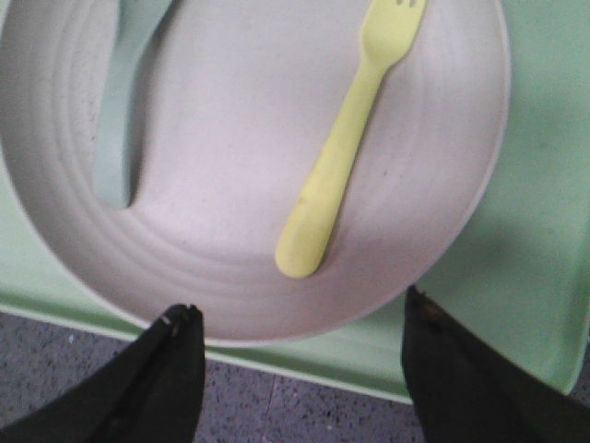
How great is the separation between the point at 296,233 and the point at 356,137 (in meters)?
0.054

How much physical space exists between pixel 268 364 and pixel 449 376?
0.473 feet

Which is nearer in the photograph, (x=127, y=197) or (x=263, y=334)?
(x=263, y=334)

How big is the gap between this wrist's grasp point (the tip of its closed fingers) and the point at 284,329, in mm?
87

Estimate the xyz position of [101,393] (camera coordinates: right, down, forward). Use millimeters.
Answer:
(-31, 30, 75)

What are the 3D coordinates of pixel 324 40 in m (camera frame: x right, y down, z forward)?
(0.016, -0.084, 0.225)

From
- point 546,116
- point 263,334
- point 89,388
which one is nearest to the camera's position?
point 89,388

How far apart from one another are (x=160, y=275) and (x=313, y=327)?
7.9 cm

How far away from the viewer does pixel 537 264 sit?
0.219 m

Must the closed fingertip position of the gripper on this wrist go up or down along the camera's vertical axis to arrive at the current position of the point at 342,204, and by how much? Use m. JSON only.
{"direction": "up", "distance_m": 0.035}

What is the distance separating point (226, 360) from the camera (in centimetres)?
21.8

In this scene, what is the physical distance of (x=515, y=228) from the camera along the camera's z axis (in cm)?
22.0

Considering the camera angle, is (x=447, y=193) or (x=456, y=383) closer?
(x=456, y=383)

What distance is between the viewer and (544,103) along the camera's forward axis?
0.221 metres

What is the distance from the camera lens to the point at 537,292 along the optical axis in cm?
21.9

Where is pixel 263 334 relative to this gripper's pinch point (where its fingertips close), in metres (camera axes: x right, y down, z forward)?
(-0.016, 0.022, 0.083)

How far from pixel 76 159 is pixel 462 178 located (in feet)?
0.611

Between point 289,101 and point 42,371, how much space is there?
182mm

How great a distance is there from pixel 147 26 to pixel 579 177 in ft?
0.723

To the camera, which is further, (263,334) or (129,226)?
(129,226)

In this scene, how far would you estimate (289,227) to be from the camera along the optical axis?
0.724ft

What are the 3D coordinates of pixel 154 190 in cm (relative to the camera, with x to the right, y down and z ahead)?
(-6.9, -1.0, 22.7)

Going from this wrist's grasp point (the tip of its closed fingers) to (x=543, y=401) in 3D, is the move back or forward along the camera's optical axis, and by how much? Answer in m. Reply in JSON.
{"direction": "back", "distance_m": 0.048}

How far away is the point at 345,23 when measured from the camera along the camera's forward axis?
22.5cm

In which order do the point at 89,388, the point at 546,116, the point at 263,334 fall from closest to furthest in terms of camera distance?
1. the point at 89,388
2. the point at 263,334
3. the point at 546,116

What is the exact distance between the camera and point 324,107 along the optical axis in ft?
0.736

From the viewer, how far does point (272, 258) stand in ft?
0.741
